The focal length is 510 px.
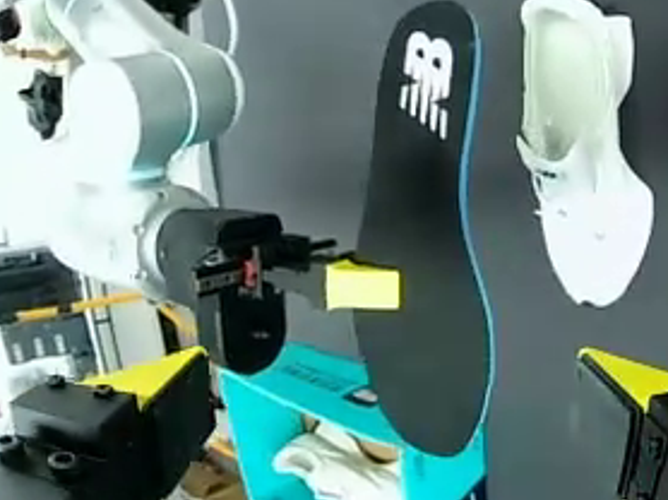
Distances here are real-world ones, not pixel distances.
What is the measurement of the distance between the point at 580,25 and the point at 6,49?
2.882 m

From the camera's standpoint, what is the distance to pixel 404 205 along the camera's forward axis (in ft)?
0.888

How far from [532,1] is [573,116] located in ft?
0.339

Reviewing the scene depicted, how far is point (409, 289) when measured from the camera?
0.905 ft

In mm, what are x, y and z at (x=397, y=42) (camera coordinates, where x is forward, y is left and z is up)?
(265, -34, 116)

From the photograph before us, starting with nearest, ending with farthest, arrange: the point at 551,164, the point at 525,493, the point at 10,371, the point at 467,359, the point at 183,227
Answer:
the point at 467,359, the point at 551,164, the point at 183,227, the point at 525,493, the point at 10,371

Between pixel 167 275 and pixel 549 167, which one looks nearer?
pixel 549 167

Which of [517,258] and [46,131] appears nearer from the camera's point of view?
[517,258]

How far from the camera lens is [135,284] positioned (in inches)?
15.15

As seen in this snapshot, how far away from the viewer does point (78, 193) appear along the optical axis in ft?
1.368

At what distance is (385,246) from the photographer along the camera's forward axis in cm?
28.3

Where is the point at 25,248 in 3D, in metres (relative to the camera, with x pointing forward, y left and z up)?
(2.378, 1.665, -0.060)

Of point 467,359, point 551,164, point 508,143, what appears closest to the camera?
point 467,359

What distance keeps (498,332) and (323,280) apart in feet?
1.200

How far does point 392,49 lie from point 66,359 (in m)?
2.852

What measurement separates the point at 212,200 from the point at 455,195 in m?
0.864

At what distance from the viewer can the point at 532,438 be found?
1.860 ft

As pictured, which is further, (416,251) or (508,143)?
(508,143)

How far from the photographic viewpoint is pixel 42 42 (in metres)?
2.075

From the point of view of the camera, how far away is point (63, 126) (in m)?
2.412

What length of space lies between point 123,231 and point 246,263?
0.125m

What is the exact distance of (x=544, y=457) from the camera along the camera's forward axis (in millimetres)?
556

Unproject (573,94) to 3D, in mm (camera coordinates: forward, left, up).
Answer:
(376, -199, 126)
